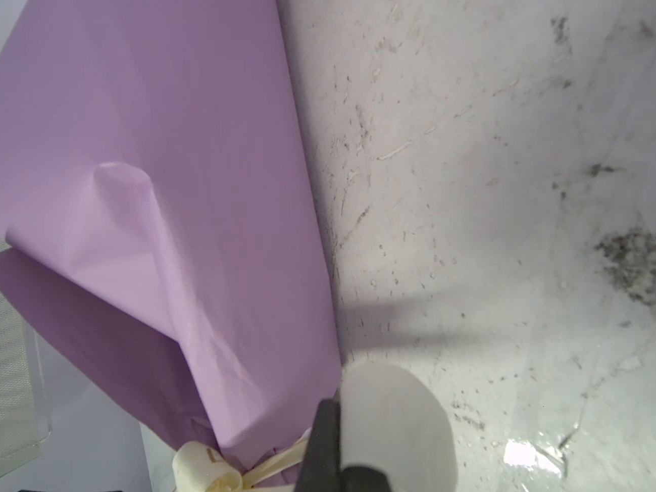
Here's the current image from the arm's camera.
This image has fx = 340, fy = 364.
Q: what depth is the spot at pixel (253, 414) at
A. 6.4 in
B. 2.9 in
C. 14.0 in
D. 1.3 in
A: A. 6.4 in
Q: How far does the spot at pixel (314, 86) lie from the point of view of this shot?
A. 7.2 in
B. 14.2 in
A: A. 7.2 in
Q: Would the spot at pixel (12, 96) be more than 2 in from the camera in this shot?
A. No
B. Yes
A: B. Yes
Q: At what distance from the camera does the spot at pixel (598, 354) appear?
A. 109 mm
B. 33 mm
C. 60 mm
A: A. 109 mm
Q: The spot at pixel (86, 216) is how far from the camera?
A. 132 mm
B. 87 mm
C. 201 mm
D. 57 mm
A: A. 132 mm
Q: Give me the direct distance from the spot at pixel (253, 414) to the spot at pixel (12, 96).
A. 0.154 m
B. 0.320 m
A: A. 0.154 m
